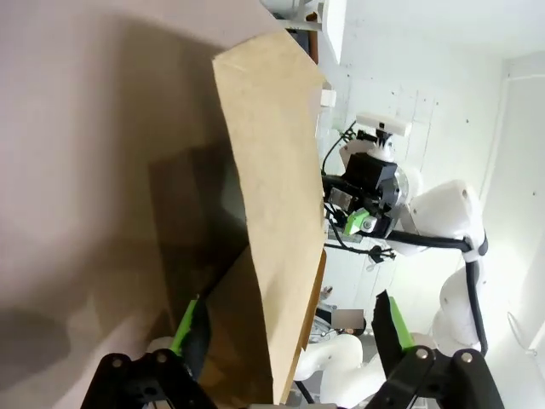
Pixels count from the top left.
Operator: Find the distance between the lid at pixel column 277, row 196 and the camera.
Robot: ~14.7 cm
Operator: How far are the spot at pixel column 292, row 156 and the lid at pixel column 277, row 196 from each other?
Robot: ~4.3 cm
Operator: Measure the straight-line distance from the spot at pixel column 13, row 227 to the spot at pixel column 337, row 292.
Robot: ~370.1 cm
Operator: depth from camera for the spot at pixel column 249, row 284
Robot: ~25.9 cm
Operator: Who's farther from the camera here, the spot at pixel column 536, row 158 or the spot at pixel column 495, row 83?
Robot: The spot at pixel column 495, row 83
